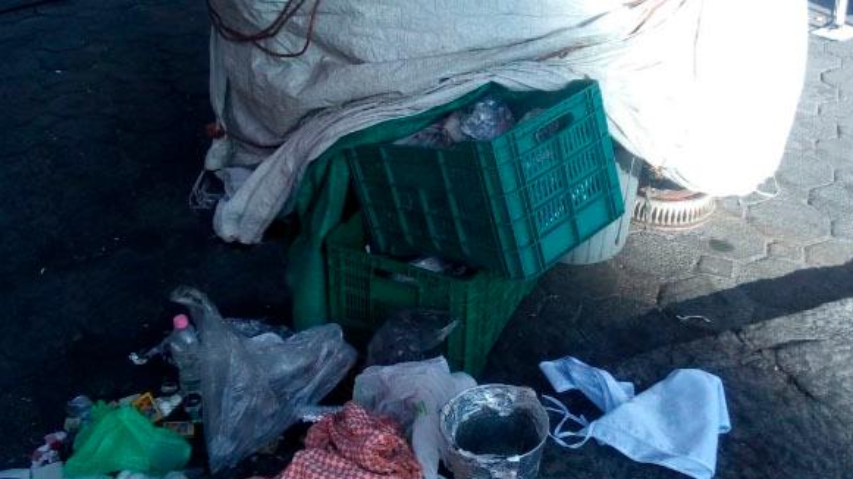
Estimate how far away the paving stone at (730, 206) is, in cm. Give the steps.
Edge pixels: (716, 207), (746, 207)
True span: about 13.9 cm
Span in pixels = 746 - 716 = 30 px
Focal length: about 870 px
Distance = focal length * true span / span in pixels = 870 * 13.9 / 30 = 403.1 cm
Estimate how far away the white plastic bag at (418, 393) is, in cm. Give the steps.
Edge pixels: (352, 401), (477, 384)
True span: about 36.5 cm
Span in pixels = sqrt((477 - 352)^2 + (401 - 384)^2) = 126 px
Distance = focal length * true span / span in pixels = 870 * 36.5 / 126 = 252.0 cm
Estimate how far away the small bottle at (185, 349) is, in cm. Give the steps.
Edge pixels: (181, 313), (185, 395)
True span: about 27.5 cm
Span in pixels = sqrt((185 - 181)^2 + (395 - 313)^2) = 82 px
Distance = focal length * true span / span in pixels = 870 * 27.5 / 82 = 291.8 cm
